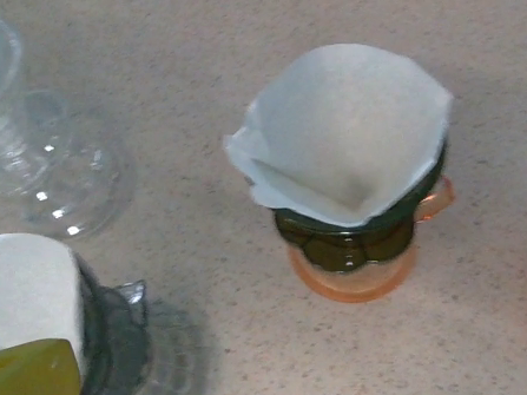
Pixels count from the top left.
**Question:** Where's the dripper at (113,357) relative to the claw, left or right?
**Answer:** I'm going with left.

**Question:** What's the along-axis gap between the gripper tips and the dripper at (113,357) (cm)? No need to be exact.
**Answer:** 8 centimeters.

